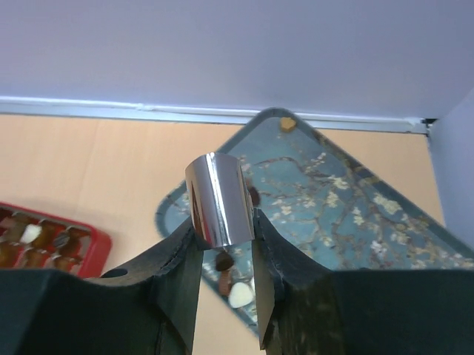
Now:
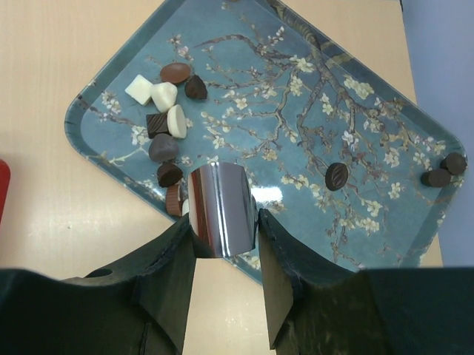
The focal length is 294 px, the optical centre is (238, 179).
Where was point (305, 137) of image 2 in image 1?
[337, 242]
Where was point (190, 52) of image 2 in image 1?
[251, 168]
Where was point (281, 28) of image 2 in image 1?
[323, 153]
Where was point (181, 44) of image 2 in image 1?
[245, 161]
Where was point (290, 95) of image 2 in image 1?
[327, 206]
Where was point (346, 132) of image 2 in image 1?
[374, 242]
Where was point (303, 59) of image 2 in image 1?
[339, 178]
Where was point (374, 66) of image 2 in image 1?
[402, 187]
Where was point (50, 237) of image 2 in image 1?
hidden
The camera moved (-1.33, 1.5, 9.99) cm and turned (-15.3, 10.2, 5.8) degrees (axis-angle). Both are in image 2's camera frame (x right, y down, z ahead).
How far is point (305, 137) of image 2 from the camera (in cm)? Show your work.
In image 1: (337, 242)
Lens distortion: small
With the camera's turn undone = (337, 242) rotated by (15.3, -10.2, -5.8) degrees = (282, 154)
Shift in x = 282 - 305 = -23 px
Pixels from centre = 282 - 238 = 44 px
Depth = (focal length * move right - pixels from centre * move ahead) / shift = (294 * (-1.33) - 44 * 9.99) / (-23) = (-391.02 - 439.56) / (-23) = -830.58 / (-23) = 36.1 cm
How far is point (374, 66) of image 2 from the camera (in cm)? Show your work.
In image 1: (402, 187)
Lens distortion: small
With the camera's turn undone = (402, 187) rotated by (15.3, -10.2, -5.8) degrees = (339, 96)
Shift in x = 339 - 374 = -35 px
Pixels from centre = 339 - 238 = 101 px
Depth = (focal length * move right - pixels from centre * move ahead) / shift = (294 * (-1.33) - 101 * 9.99) / (-35) = (-391.02 - 1008.99) / (-35) = -1400.01 / (-35) = 40.0 cm
